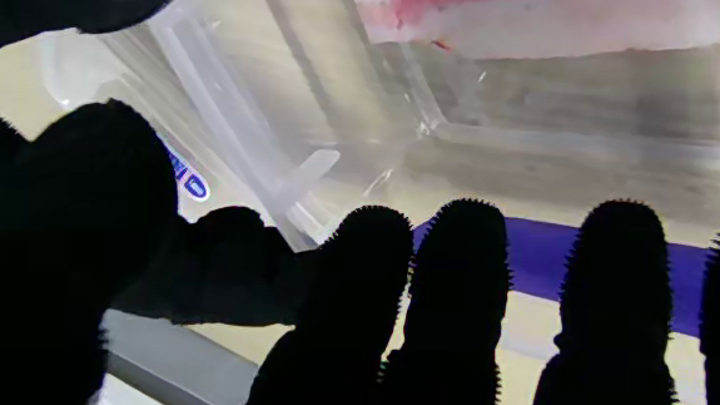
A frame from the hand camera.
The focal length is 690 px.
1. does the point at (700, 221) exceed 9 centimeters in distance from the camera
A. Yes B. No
A
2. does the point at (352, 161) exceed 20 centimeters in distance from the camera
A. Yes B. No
A
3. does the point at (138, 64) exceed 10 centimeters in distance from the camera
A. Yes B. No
A
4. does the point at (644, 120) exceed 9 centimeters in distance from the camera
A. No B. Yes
B
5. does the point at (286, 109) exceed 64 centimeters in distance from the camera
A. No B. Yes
A
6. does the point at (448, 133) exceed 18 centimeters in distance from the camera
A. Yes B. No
A
